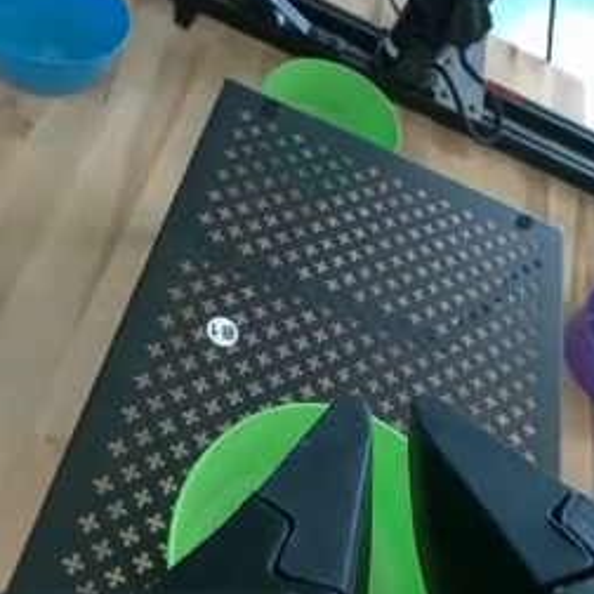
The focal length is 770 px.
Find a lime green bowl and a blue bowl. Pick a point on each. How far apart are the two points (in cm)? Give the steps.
Lime green bowl: at (324, 88), depth ≈ 66.3 cm
Blue bowl: at (45, 12), depth ≈ 60.6 cm
Offset across the image ≈ 22.4 cm
Depth offset = 66.3 − 60.6 = 5.7 cm
Straight-line distance = √(offset across the image² + depth offset²) = √(22.4² + 5.7²) = 23.1 cm
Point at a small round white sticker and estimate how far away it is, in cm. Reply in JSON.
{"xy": [220, 326], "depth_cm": 35.7}
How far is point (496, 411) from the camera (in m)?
0.394
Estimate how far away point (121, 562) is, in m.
0.289
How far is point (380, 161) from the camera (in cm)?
45.5
